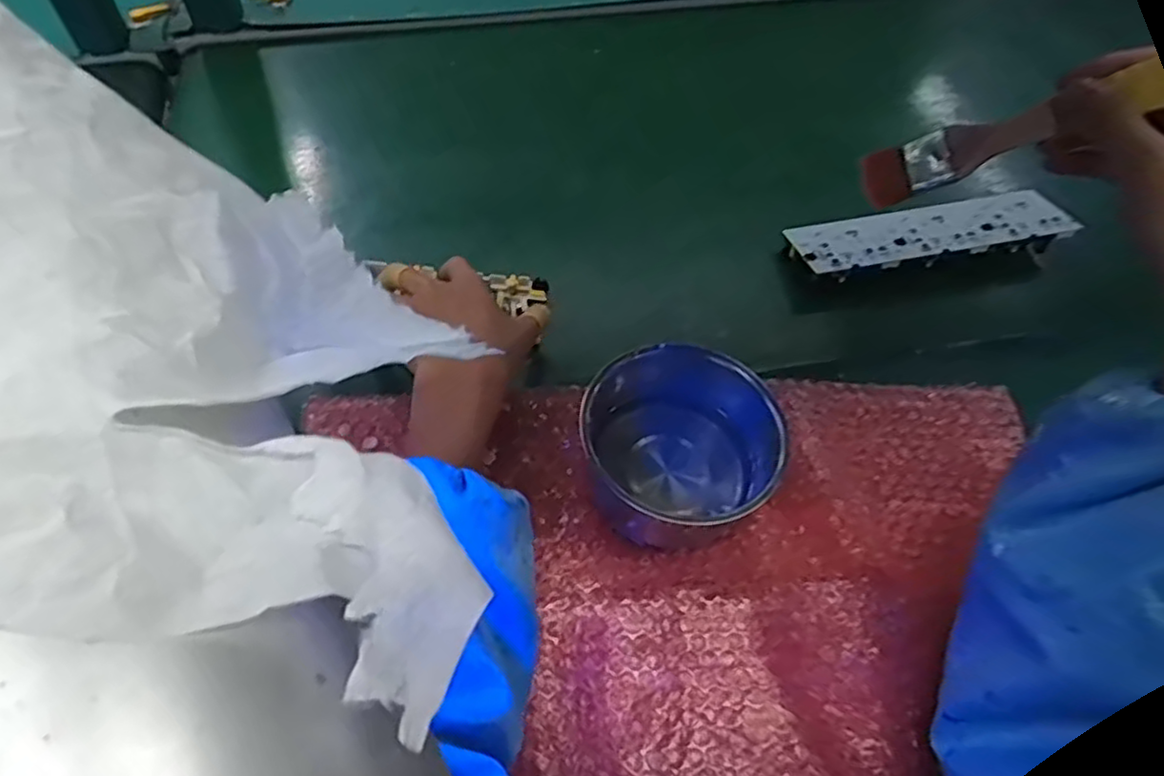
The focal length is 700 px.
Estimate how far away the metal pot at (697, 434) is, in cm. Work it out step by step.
Edge pixels: (581, 441), (789, 441)
True size ≈ 13.0 cm
Size in pixels = 789 - 581 = 208 px
Depth = focal length · true size / size in pixels = 700 · 13.0 / 208 = 43.8 cm
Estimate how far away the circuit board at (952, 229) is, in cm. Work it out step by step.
Edge pixels: (788, 254), (1072, 216)
True size ≈ 23.3 cm
Size in pixels = √((1072 - 788)² + (254 - 216)²) = 287 px
Depth = focal length · true size / size in pixels = 700 · 23.3 / 287 = 56.8 cm
